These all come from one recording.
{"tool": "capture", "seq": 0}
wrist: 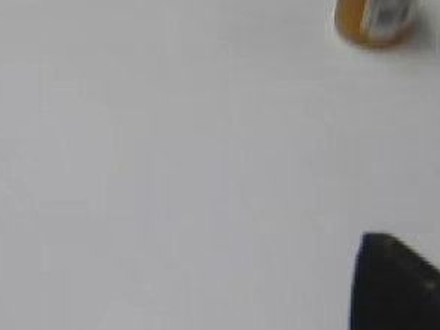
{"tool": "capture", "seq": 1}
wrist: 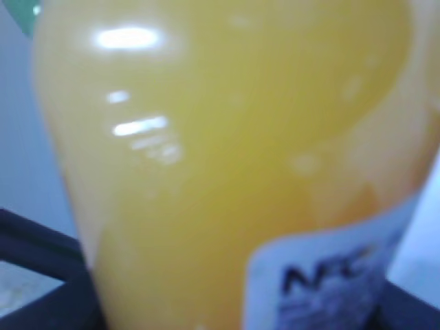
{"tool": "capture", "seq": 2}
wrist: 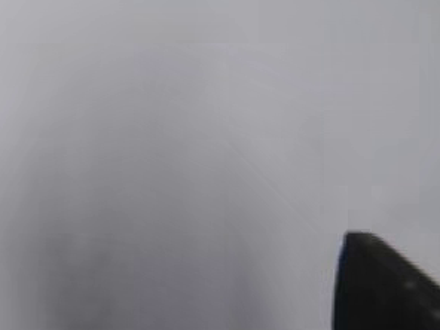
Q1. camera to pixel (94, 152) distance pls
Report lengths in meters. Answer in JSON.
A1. {"answer_m": 0.296}

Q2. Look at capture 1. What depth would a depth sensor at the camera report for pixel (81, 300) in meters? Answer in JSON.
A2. {"answer_m": 0.070}

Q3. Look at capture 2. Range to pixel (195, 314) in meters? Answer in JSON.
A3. {"answer_m": 0.308}

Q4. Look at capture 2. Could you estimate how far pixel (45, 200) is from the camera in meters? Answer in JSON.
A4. {"answer_m": 0.294}

